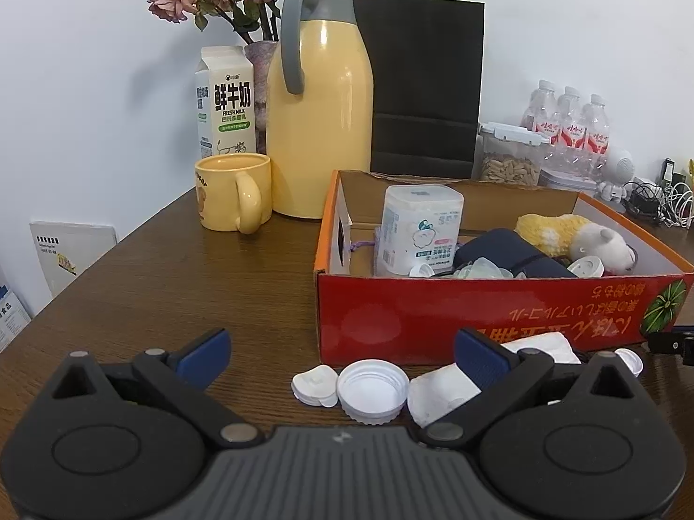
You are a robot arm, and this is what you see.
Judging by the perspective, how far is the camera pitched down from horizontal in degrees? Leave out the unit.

29

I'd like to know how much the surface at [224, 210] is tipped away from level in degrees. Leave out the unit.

87

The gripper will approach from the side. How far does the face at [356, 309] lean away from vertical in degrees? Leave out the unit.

8

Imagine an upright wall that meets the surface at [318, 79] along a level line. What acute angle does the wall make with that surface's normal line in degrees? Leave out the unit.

86

